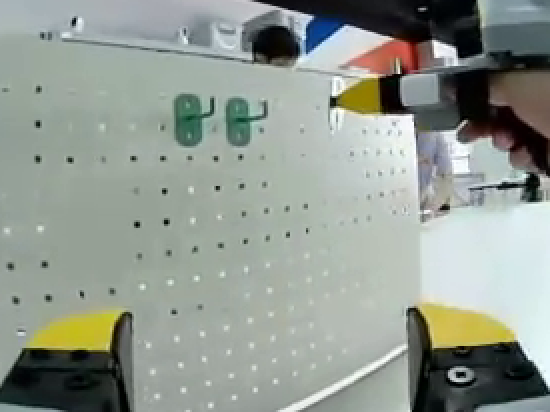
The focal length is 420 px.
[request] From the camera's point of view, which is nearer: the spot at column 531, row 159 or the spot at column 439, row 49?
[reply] the spot at column 531, row 159
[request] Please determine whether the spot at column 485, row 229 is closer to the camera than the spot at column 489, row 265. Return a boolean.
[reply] false
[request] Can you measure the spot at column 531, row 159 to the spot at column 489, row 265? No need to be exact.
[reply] 78 cm
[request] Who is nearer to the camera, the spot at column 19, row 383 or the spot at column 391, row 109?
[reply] the spot at column 19, row 383
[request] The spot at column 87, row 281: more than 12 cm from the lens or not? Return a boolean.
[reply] true
